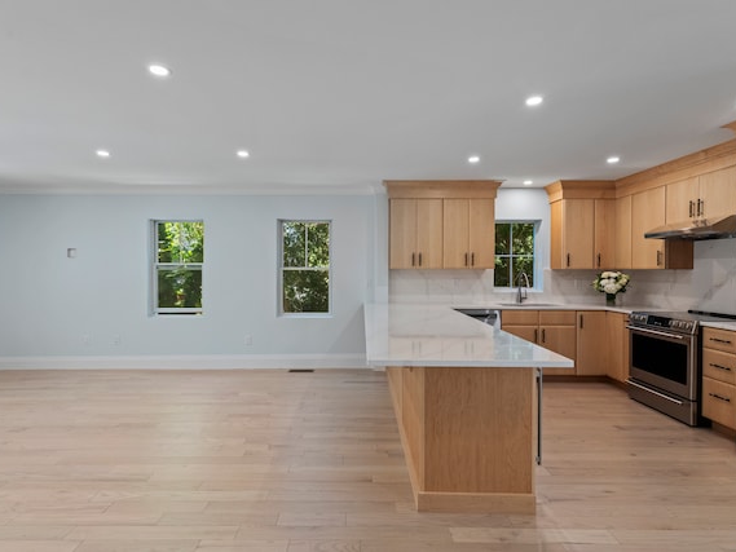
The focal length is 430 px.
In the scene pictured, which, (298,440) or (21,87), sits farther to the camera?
(298,440)

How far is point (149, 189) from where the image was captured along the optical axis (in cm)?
544

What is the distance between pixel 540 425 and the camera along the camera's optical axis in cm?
222

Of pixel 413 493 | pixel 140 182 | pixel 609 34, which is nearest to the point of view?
pixel 609 34

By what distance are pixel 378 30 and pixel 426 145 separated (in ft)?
6.00

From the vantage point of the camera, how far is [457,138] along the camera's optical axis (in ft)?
11.6

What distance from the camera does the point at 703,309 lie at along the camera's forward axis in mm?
4316

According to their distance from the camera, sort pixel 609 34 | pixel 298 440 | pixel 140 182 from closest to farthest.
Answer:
pixel 609 34
pixel 298 440
pixel 140 182

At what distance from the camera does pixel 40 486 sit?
8.10ft

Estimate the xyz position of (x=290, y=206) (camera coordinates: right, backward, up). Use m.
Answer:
(-1.01, -5.60, 0.91)

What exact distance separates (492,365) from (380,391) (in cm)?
280

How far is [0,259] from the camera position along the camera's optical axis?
5400mm

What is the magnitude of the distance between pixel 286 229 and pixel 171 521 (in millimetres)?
4069

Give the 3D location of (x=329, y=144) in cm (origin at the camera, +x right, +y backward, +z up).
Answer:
(-33, -365, 111)

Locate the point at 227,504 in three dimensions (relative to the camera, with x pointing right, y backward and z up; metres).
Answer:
(-0.76, -2.31, -1.23)

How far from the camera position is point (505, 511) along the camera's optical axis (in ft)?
7.30

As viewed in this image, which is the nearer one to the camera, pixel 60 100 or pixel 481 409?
pixel 481 409

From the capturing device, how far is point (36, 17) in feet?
5.92

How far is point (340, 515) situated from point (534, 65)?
253 cm

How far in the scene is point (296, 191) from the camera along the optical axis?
18.3ft

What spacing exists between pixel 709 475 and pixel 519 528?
4.89 feet

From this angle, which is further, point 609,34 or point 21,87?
point 21,87

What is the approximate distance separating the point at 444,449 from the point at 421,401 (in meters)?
0.26
